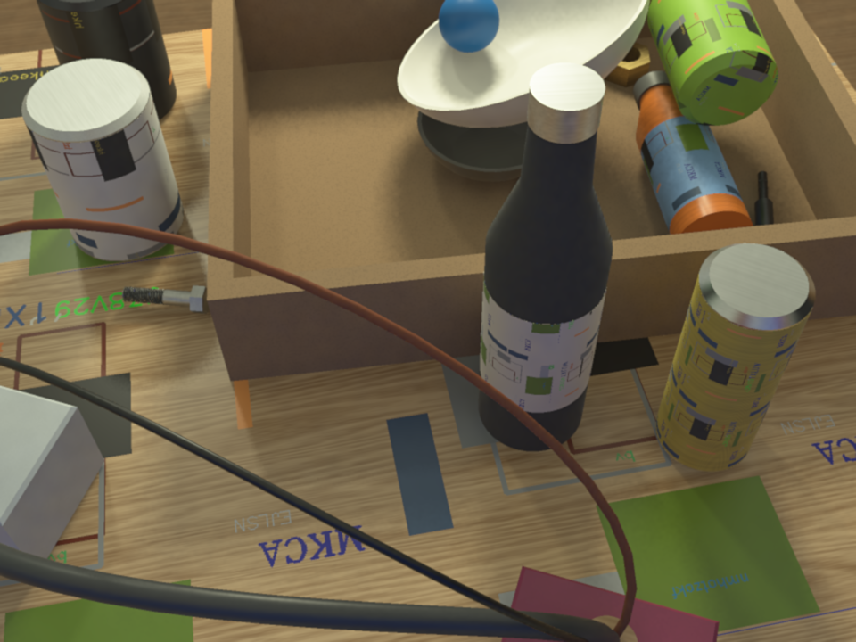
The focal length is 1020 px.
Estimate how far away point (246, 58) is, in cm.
76.9
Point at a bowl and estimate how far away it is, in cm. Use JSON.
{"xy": [516, 58], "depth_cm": 72.2}
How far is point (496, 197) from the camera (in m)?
0.692
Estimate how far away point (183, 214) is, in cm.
68.1
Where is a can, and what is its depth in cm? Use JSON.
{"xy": [104, 154], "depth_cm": 59.1}
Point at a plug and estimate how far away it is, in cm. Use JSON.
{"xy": [763, 202], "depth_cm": 66.9}
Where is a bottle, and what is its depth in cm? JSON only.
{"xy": [547, 266], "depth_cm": 45.6}
